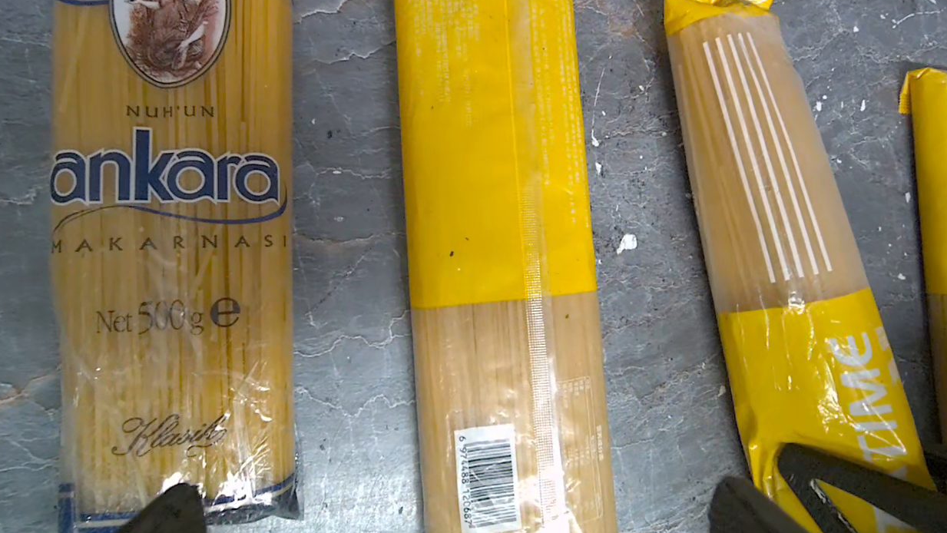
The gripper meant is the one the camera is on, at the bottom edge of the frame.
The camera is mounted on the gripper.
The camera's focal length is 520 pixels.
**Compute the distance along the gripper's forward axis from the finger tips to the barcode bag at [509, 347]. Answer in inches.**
4.2 in

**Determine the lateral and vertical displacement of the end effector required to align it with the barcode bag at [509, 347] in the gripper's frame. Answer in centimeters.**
Right by 2.3 cm / down by 4.9 cm

